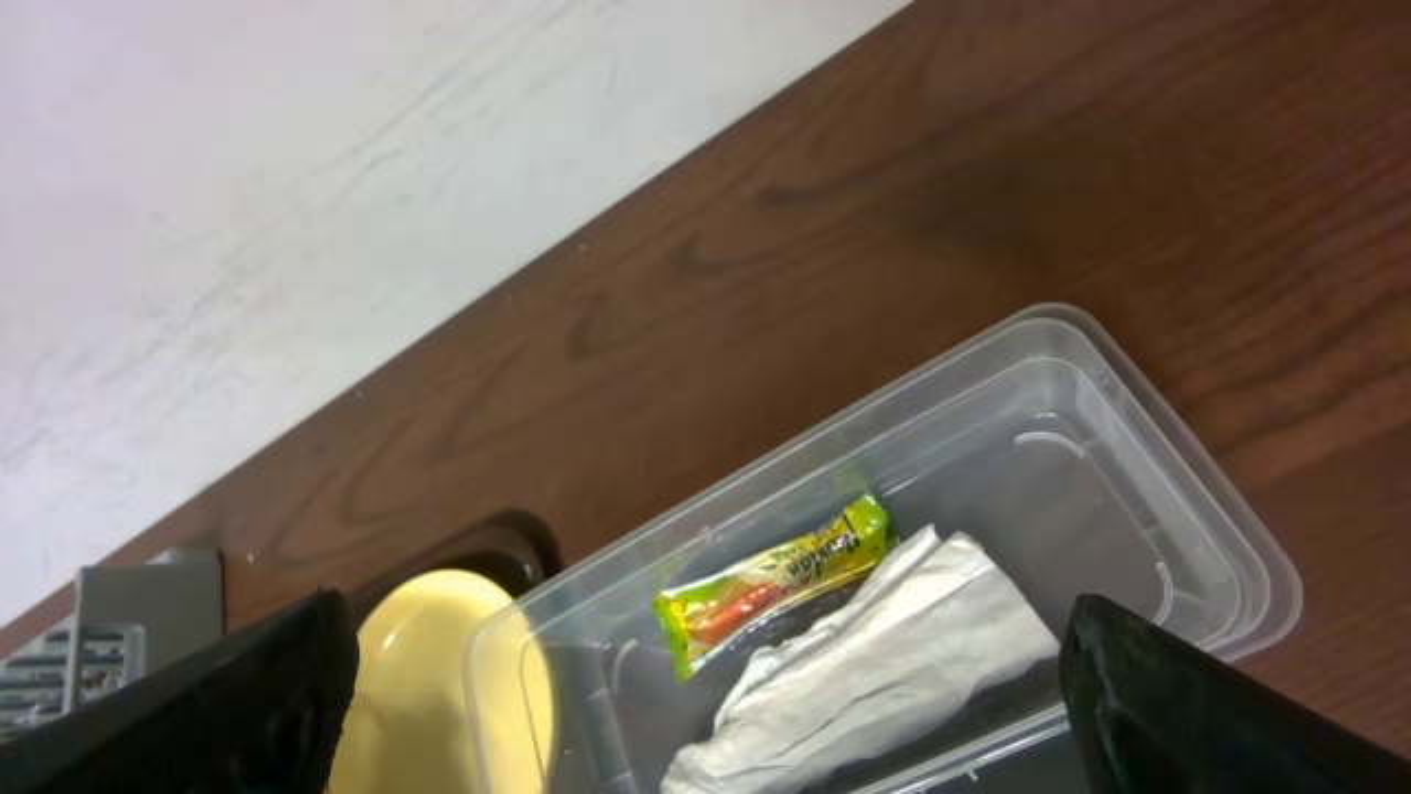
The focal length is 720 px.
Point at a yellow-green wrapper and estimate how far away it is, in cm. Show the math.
Position in the image: (816, 563)
Edges: (669, 639), (884, 513)
Size in the image = sqrt((884 - 669)^2 + (639 - 513)^2) = 249 px
Real size: about 12.6 cm
Distance from the camera = focal length * real size / size in the image = 720 * 12.6 / 249 = 36.4 cm
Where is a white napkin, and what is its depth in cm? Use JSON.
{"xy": [938, 631], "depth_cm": 32.1}
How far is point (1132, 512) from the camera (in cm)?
31.8
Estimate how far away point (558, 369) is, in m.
0.509
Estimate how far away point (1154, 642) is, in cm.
7.6
